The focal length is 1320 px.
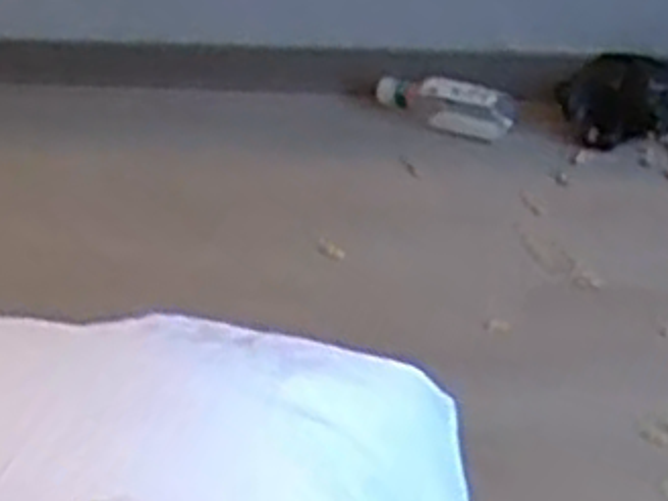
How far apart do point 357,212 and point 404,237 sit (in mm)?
70

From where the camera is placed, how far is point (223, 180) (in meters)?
1.658

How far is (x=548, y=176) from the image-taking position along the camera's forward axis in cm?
168.1

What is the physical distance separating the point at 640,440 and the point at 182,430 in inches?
32.25

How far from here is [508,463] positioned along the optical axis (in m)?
1.318

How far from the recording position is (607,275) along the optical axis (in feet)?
5.091

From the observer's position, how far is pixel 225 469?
648 mm

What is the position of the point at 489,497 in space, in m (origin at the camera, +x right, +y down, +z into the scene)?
(0.156, 0.247, 1.305)

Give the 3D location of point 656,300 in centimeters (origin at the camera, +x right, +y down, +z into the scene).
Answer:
(37.1, 5.7, 149.4)

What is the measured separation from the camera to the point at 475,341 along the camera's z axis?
1.498 meters

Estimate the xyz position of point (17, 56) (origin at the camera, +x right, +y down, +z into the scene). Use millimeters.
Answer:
(-459, -283, 1942)

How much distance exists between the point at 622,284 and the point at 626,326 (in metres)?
0.069

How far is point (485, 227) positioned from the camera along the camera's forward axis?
1.655 metres

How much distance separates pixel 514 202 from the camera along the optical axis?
166.7cm

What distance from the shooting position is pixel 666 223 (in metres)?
1.595
